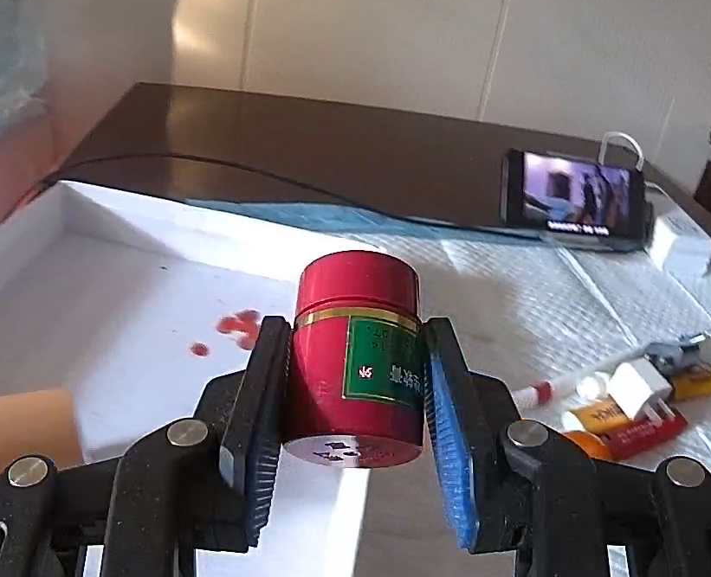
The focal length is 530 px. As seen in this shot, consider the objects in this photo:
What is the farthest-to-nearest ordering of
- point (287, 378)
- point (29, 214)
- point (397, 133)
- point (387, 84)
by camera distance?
point (387, 84)
point (397, 133)
point (29, 214)
point (287, 378)

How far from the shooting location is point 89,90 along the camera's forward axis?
74.4 cm

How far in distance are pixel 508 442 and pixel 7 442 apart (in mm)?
184

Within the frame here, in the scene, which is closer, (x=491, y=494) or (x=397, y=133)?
(x=491, y=494)

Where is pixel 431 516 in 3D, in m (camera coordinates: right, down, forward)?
(0.036, 0.109, 0.236)

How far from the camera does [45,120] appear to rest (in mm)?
704

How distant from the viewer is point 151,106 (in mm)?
623

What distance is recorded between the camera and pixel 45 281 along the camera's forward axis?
31.4 centimetres

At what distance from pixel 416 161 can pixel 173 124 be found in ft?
0.965

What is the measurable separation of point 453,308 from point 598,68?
667mm

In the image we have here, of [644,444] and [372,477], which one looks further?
[644,444]

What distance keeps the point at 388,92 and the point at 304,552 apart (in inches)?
28.69

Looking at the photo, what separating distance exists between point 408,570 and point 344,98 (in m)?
0.726

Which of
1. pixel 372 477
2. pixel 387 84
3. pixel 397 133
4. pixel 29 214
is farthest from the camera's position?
pixel 387 84

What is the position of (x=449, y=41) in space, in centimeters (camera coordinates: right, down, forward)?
(14.9, -38.0, 75.8)

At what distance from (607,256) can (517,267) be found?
11.9 centimetres

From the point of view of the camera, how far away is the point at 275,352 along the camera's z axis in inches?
4.05

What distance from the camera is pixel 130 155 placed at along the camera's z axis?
0.496m

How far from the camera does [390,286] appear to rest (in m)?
0.110

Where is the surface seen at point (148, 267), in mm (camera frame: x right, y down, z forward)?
(-144, -12, 352)

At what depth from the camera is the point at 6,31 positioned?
0.542 m

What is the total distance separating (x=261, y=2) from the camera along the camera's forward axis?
698 mm

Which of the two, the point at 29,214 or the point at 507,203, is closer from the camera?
the point at 29,214
